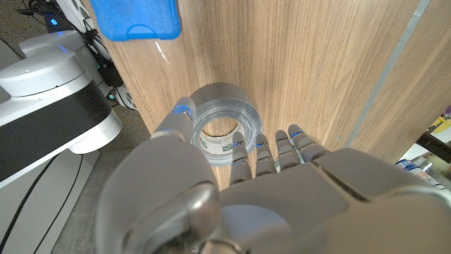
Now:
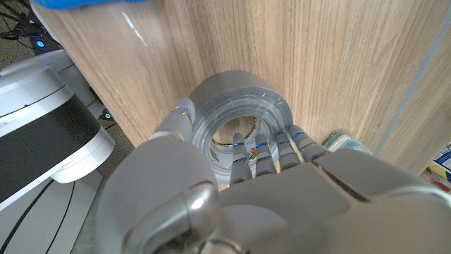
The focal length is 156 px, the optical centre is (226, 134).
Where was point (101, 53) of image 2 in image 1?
[137, 65]
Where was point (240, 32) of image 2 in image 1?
[234, 60]
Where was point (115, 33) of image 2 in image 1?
[148, 54]
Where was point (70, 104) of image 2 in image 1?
[90, 88]
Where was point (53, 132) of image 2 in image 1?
[76, 111]
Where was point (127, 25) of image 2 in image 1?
[157, 50]
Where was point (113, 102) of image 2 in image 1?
[139, 98]
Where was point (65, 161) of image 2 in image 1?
[82, 136]
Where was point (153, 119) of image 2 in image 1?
[165, 112]
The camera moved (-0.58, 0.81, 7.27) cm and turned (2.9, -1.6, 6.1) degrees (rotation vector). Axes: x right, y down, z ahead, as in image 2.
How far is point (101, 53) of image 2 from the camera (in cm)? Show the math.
Match in image 1: (137, 65)
Lens distortion: small, but non-square pixels can throw off triangulation
Depth by eye: about 14.7 cm
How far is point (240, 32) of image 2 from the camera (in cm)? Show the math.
Match in image 1: (234, 60)
Lens distortion: small, but non-square pixels can throw off triangulation
Depth by eye: about 16.5 cm
